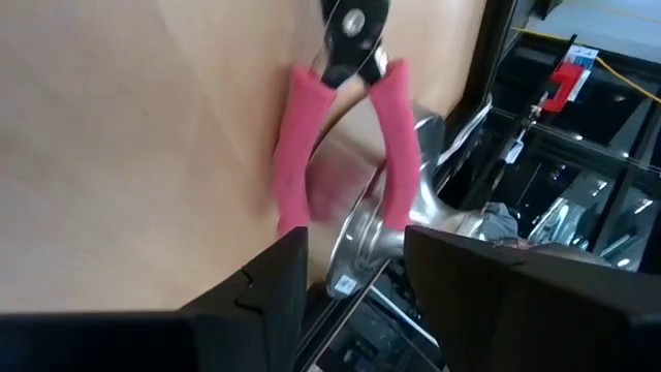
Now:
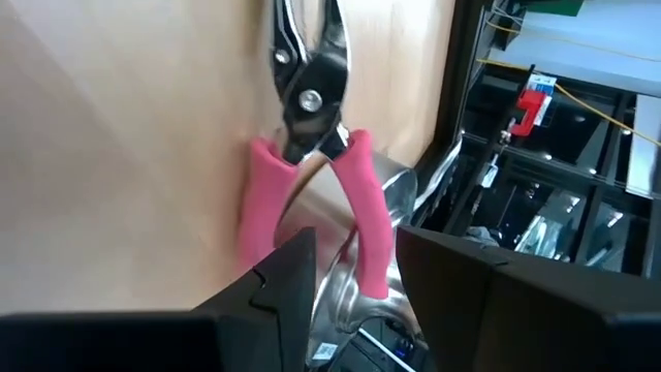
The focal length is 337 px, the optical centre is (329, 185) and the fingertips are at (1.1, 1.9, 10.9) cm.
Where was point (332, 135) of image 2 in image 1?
[371, 60]
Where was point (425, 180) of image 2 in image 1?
[451, 137]
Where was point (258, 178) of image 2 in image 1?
[296, 101]
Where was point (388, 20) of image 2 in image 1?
out of view
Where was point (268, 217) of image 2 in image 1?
[302, 144]
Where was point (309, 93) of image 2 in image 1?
[353, 14]
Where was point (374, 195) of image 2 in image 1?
[408, 125]
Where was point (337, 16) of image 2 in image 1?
out of view
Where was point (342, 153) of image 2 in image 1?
[380, 80]
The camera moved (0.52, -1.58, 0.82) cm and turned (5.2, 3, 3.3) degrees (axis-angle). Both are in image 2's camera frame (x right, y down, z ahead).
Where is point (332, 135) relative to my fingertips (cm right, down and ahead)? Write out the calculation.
Match in image 1: (371, 60)
Lens distortion: small
With the camera's turn undone = (371, 60) rotated by (-5.2, -3, -3.3) degrees = (346, 93)
Parallax in y = 93 - 135 = -42 px
Pixels from centre = 93 - 185 = -92 px
Depth = (focal length * move down - pixels from centre * move ahead) / parallax = (337 * (-1.58) - (-92) * 0.82) / (-42) = (-532.46 - (-75.44)) / (-42) = -457.02 / (-42) = 10.9 cm
Right of the camera = (x - centre x) * depth / focal length = (332 - 329) * 10.9 / 337 = 0.1 cm
Down from the camera = (y - centre y) * depth / focal length = (135 - 185) * 10.9 / 337 = -1.6 cm
From the fingertips = (right, down, depth) - fingertips = (0.1, -1.6, 10.9) - (1.1, 1.9, 10.9) = (-1.0, -3.5, 0.0) cm
Would the fingertips close on that exact spot? no
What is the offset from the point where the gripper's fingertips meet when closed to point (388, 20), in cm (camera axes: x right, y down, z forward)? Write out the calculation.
Match in image 1: out of view, so can't triangulate
Depth ≈ 17.9 cm
Right of the camera = (x - centre x) * depth / focal length = (388 - 329) * 17.9 / 337 = 3.1 cm
Down from the camera = (y - centre y) * depth / focal length = (20 - 185) * 17.9 / 337 = -8.8 cm
From the fingertips = (right, down, depth) - fingertips = (3.1, -8.8, 17.9) - (1.1, 1.9, 10.9) = (2.0, -10.7, 7.0) cm
Would the fingertips close on that exact spot? no
